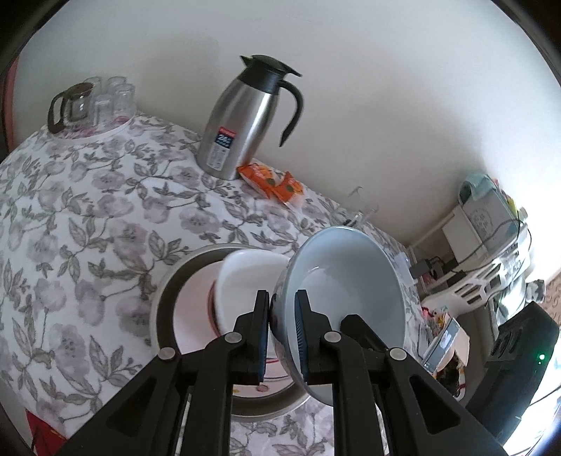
Could you estimate how far pixel [307, 347] is from the camera?
(1) 7.7 centimetres (2) 14.6 centimetres
(1)
what depth is pixel [228, 155] at
(1) 127.3 centimetres (2) 71.8 centimetres (3) 40.5 centimetres
(3)
Tell me the distance from the viewpoint to pixel [108, 294].
(1) 94.3 centimetres (2) 21.6 centimetres (3) 57.7 centimetres (4) 35.3 centimetres
(2)
